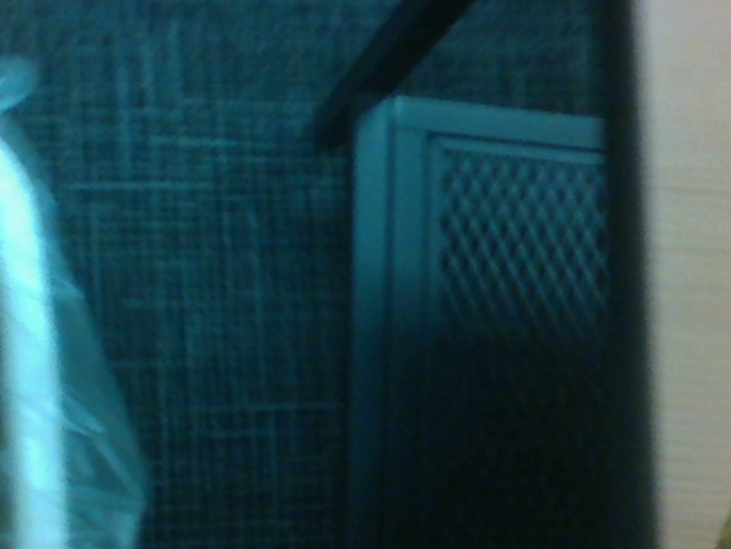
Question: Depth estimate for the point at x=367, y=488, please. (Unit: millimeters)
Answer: About 735 mm.

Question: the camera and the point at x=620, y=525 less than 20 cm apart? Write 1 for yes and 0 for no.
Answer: 0

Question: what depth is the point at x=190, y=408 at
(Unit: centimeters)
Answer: About 81.3 cm from the camera.

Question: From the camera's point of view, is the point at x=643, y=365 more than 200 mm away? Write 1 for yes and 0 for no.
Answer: 1

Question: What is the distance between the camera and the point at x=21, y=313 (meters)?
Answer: Roughly 0.407 m from the viewpoint.

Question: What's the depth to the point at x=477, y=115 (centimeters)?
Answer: That's 76.8 cm.

